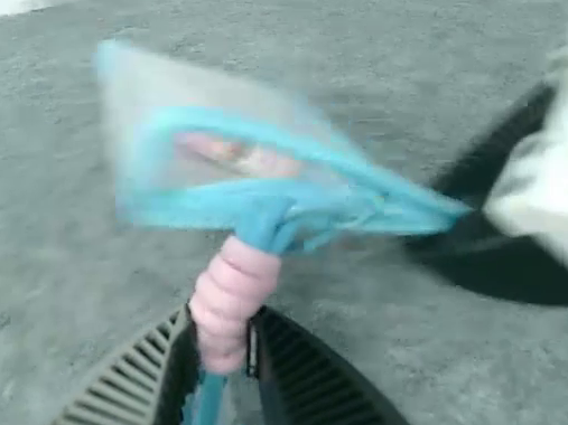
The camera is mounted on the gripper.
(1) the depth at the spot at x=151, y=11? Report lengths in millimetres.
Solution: Maybe 335 mm.
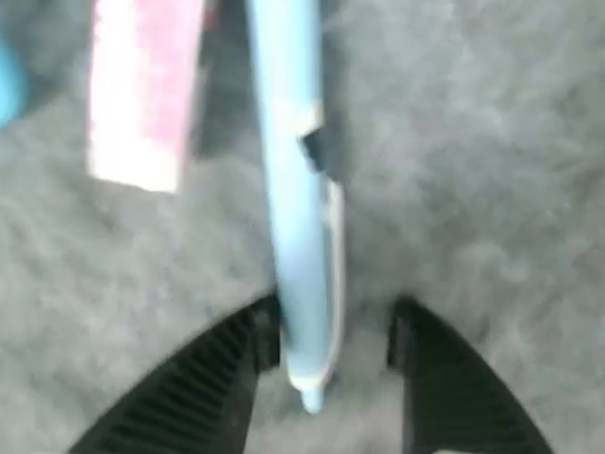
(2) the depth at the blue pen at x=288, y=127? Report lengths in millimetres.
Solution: Maybe 96 mm.
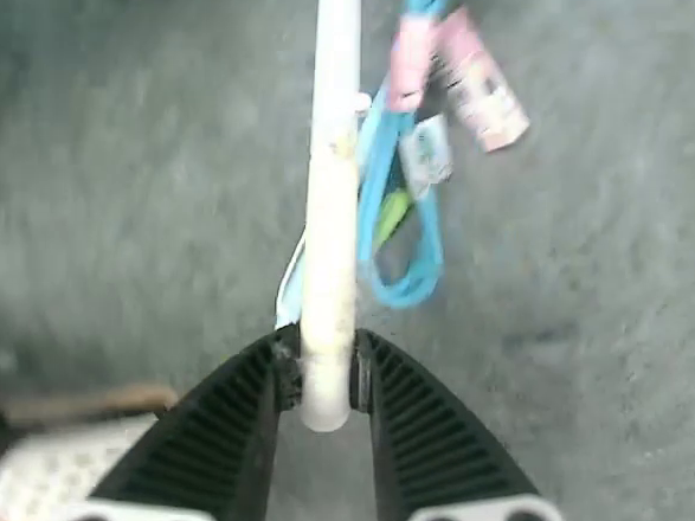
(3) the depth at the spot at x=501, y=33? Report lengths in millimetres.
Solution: Maybe 244 mm.
